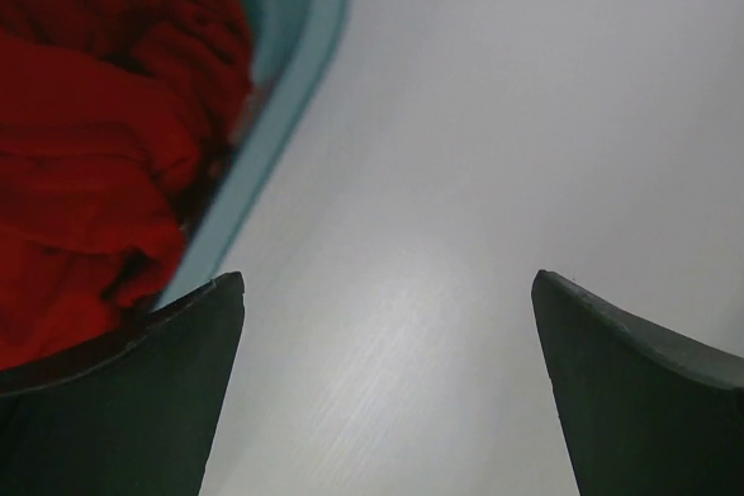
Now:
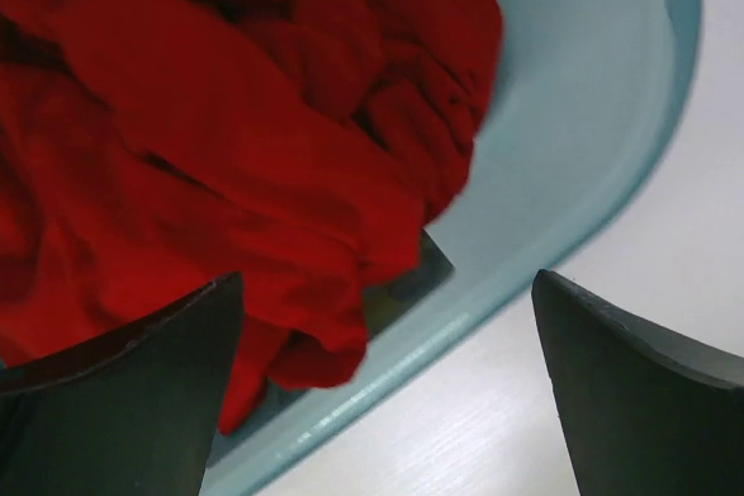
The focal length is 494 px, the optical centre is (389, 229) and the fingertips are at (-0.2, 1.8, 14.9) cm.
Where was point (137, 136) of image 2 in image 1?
out of view
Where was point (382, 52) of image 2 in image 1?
[124, 7]
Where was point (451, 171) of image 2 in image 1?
[227, 82]
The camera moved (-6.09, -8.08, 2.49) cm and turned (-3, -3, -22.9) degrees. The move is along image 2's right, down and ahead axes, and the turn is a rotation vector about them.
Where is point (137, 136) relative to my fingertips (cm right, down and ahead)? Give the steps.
Same point in image 1: out of view, so can't triangulate
Depth by eye ≈ 16.7 cm
Right of the camera = (x − centre x) × depth ÷ focal length = (137 − 389) × 16.7 ÷ 494 = -8.5 cm
Down from the camera = (y − centre y) × depth ÷ focal length = (136 − 229) × 16.7 ÷ 494 = -3.1 cm
From the fingertips = (right, down, depth) − fingertips = (-8.5, -3.1, 16.7) − (-0.2, 1.8, 14.9) = (-8.3, -4.9, 1.8) cm
Is that point where the fingertips would close? no
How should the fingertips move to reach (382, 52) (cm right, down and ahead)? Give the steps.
Same point in image 1: (124, 7)
Lens distortion: small
Without the rotation = (124, 7) rotated by (3, 3, 22.9) degrees = (260, -101)
Disparity in y = -101 − 52 = -153 px
Pixels from centre = -101 − 229 = -330 px
Depth = (focal length × move down − pixels from centre × move ahead) ÷ disparity = (494 × (-8.08) − (-330) × 2.49) ÷ (-153) = (-3991.52 − (-821.7)) ÷ (-153) = -3169.82 ÷ (-153) = 20.7 cm
Right of the camera = (x − centre x) × depth ÷ focal length = (382 − 389) × 20.7 ÷ 494 = -0.3 cm
Down from the camera = (y − centre y) × depth ÷ focal length = (52 − 229) × 20.7 ÷ 494 = -7.4 cm
From the fingertips = (right, down, depth) − fingertips = (-0.3, -7.4, 20.7) − (-0.2, 1.8, 14.9) = (-0.1, -9.2, 5.8) cm
Is that point where the fingertips would close? no
